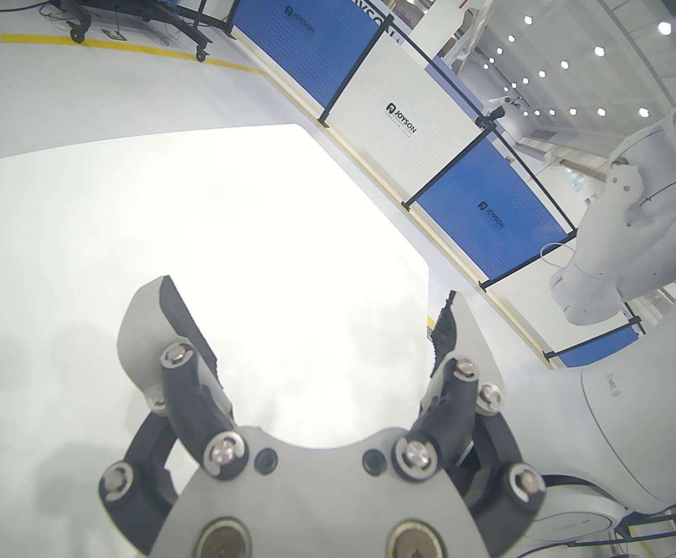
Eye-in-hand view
Is the spot at pixel (497, 337) nearer the camera than the desk at pixel (212, 212), or is it the reverse?
A: the spot at pixel (497, 337) B: the desk at pixel (212, 212)
B

How far away from the viewer does the spot at pixel (509, 365) sit?
A: 249 centimeters B: 373 centimeters C: 111 centimeters D: 166 centimeters
A

quick q: the spot at pixel (473, 290) under 600 centimeters from the cam?
A: No B: Yes
B

What's the camera's distance to the spot at pixel (550, 117)?
A: 484 centimeters B: 943 centimeters
A

What is the depth value of the spot at pixel (256, 64)?
A: 428 centimeters B: 279 centimeters
B

